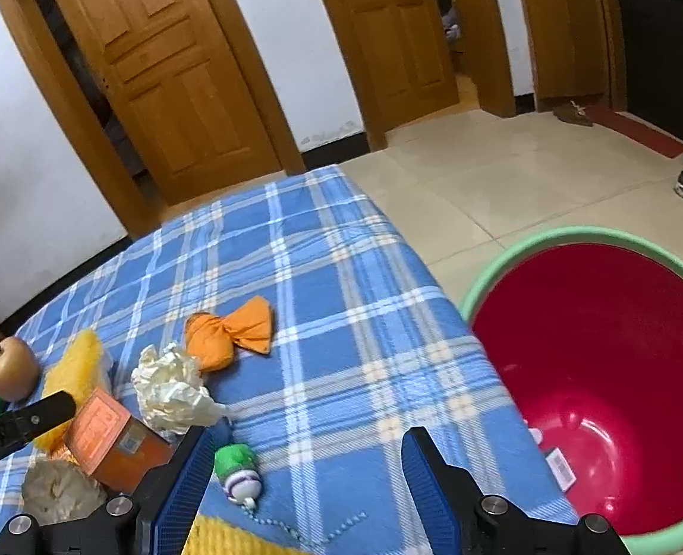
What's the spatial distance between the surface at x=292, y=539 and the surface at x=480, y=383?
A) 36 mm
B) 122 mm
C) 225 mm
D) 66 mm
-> B
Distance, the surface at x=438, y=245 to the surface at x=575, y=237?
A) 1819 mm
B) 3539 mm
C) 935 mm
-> C
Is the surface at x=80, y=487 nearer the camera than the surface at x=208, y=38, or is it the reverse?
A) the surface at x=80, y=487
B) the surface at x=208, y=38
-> A
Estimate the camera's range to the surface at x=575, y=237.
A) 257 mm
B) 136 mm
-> A
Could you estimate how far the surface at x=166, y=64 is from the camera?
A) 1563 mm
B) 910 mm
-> A
